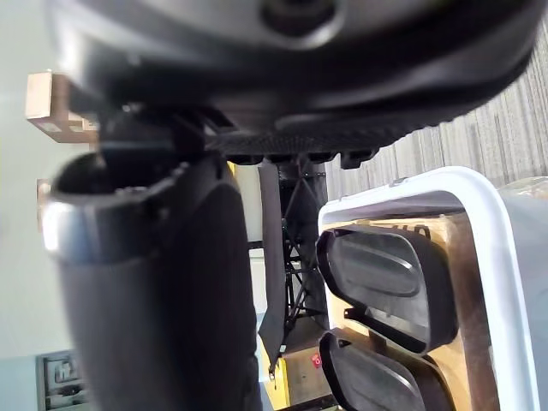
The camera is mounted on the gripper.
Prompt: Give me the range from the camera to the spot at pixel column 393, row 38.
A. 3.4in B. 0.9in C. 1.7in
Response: C. 1.7in

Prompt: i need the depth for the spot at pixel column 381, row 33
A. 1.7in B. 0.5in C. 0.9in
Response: A. 1.7in

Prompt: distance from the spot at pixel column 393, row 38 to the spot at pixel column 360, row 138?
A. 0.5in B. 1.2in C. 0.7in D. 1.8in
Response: B. 1.2in

